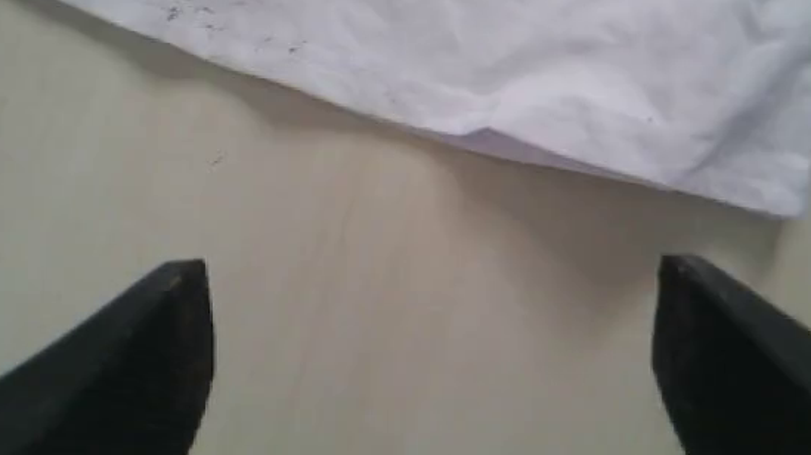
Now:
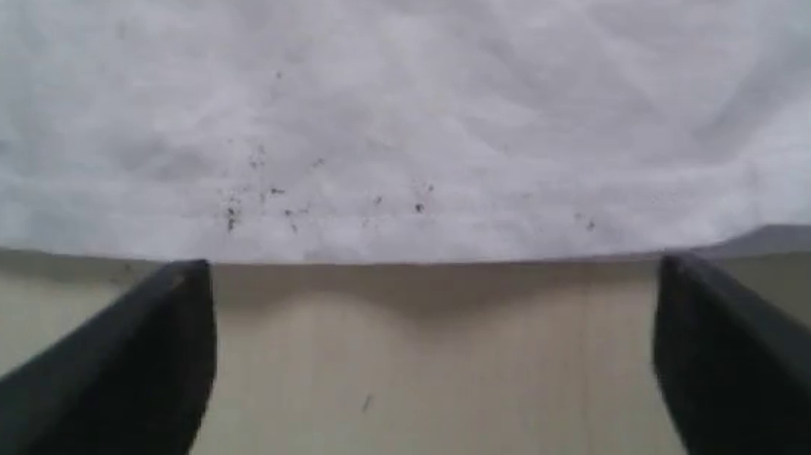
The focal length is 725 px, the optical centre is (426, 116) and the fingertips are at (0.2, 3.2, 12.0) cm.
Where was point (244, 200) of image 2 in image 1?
[184, 6]
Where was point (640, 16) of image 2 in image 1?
out of view
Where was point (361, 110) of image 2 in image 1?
out of view
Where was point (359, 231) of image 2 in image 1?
[250, 53]
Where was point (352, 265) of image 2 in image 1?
[238, 72]
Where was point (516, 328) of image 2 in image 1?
[328, 149]
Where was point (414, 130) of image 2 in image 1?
[307, 6]
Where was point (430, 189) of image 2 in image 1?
[303, 42]
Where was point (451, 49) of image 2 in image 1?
out of view
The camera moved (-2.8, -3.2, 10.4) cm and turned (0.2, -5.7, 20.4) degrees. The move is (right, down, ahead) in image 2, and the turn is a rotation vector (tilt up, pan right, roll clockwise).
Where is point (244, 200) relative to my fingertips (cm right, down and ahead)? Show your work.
In image 1: (184, 6)
Lens distortion: small
Corrected for the turn = (184, 6) rotated by (-0.2, 5.7, -20.4) degrees = (239, 88)
Shift in y = 88 - 200 = -112 px
Pixels from centre = 88 - 116 = -28 px
Depth = (focal length * move down - pixels from centre * move ahead) / shift = (725 * (-3.2) - (-28) * 10.4) / (-112) = (-2320 - (-291.2)) / (-112) = -2028.8 / (-112) = 18.1 cm
Right of the camera = (x - centre x) * depth / focal length = (244 - 426) * 18.1 / 725 = -4.5 cm
Down from the camera = (y - centre y) * depth / focal length = (200 - 116) * 18.1 / 725 = 2.1 cm
From the fingertips = (right, down, depth) - fingertips = (-4.5, 2.1, 18.1) - (0.2, 3.2, 12.0) = (-4.7, -1.1, 6.1) cm
Between the fingers? no
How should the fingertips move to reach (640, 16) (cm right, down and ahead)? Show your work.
In image 1: out of view, so can't triangulate
Depth ≈ 18.9 cm
Right of the camera = (x - centre x) * depth / focal length = (640 - 426) * 18.9 / 725 = 5.6 cm
Down from the camera = (y - centre y) * depth / focal length = (16 - 116) * 18.9 / 725 = -2.6 cm
From the fingertips = (right, down, depth) - fingertips = (5.6, -2.6, 18.9) - (0.2, 3.2, 12.0) = (5.4, -5.8, 6.9) cm
Between the fingers? no
